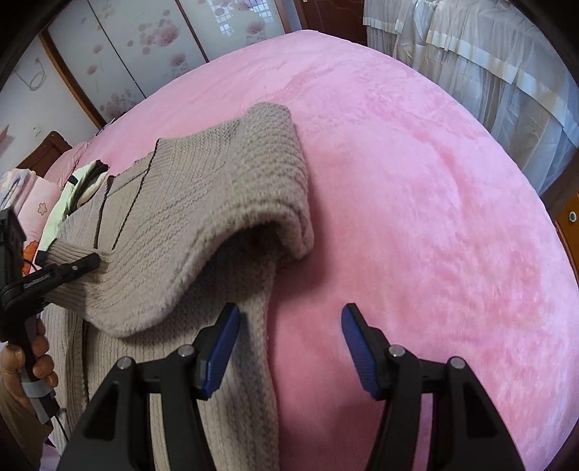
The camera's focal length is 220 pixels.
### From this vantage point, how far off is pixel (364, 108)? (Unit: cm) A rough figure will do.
22

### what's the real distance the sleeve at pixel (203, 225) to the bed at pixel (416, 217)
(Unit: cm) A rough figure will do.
14

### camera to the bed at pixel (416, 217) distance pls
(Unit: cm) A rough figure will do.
14

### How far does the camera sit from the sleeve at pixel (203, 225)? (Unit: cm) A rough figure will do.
11

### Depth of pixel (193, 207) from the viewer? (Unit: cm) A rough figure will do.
19

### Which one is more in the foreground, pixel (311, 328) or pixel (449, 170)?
pixel (311, 328)

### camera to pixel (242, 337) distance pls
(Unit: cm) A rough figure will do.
12

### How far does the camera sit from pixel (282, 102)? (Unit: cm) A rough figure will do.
27

